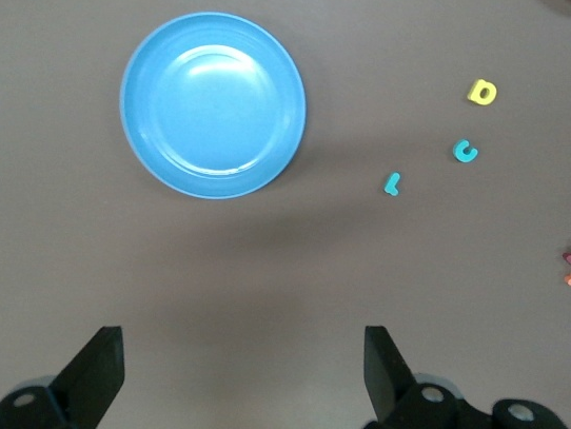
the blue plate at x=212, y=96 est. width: 197 mm
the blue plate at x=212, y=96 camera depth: 452 mm
